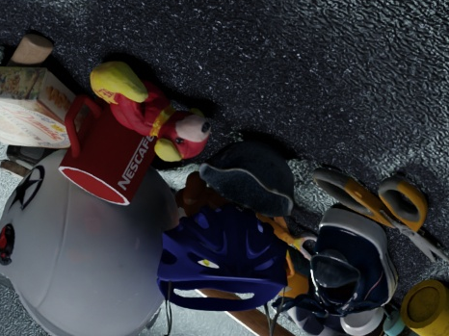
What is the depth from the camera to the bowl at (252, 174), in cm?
93.8
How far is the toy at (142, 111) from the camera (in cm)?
90.3
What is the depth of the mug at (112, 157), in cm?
99.4
